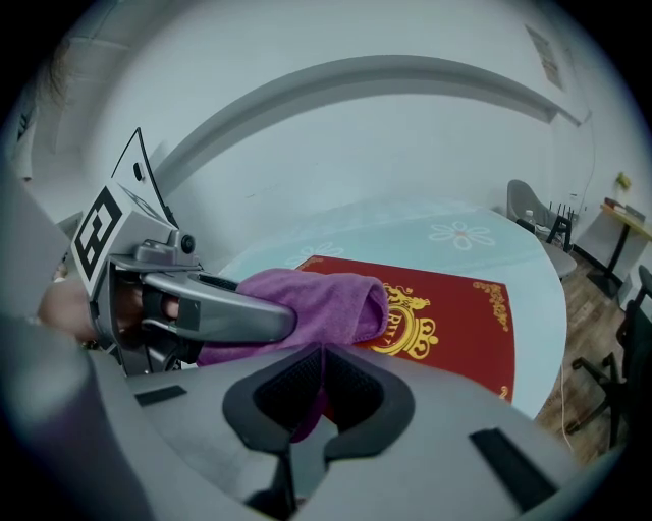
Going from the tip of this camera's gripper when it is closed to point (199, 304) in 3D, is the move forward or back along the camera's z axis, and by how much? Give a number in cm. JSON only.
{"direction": "back", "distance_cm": 3.7}

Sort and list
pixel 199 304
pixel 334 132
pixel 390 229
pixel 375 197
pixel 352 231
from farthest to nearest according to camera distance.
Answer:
pixel 375 197, pixel 334 132, pixel 352 231, pixel 390 229, pixel 199 304

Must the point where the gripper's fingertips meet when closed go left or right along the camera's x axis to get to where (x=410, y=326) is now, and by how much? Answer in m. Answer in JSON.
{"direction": "right", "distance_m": 0.076}

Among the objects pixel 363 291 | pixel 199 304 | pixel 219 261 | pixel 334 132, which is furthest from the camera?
pixel 219 261

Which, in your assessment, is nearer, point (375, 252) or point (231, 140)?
point (375, 252)

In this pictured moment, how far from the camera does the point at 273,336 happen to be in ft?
0.304

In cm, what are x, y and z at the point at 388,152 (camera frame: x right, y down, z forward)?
(33.5, -59.5, 67.3)

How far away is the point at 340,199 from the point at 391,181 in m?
0.306

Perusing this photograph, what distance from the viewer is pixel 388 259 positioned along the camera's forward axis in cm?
28.2

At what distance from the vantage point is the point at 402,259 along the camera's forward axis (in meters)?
0.268

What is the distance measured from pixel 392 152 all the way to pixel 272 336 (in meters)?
0.950

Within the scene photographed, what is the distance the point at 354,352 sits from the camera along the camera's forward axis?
0.299 feet

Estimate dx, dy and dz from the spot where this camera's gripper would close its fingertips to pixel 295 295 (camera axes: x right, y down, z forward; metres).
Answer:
(-0.015, -0.029, 0.006)

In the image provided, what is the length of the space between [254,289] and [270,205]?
2.898ft

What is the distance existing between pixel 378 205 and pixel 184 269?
2.352 ft

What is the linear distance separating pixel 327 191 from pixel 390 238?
0.590 meters

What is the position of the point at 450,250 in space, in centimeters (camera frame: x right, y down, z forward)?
(23.9, -2.6, 24.4)

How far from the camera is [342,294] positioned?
0.382 ft

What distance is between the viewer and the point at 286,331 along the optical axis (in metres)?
0.099

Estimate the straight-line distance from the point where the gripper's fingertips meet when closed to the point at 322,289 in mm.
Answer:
36

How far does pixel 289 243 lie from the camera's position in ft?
1.782

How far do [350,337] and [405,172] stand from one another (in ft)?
3.067

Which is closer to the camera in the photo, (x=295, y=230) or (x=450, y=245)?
(x=450, y=245)

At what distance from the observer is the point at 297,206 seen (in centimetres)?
86.0

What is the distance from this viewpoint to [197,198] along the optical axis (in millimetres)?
837

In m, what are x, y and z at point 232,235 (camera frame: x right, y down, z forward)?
(-0.654, -0.203, 0.981)

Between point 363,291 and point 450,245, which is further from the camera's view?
point 450,245
